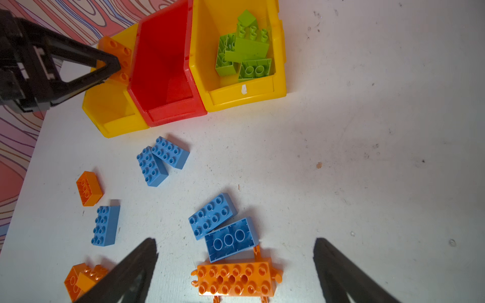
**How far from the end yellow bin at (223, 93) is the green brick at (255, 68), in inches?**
2.7 inches.

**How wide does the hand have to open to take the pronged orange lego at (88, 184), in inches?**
1.8 inches.

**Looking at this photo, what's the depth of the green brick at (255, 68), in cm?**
26.9 centimetres.

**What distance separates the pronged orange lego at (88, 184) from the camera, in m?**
0.347 metres.

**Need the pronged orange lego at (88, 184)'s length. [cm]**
6.8 centimetres.

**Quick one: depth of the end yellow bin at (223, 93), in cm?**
24.8 centimetres.

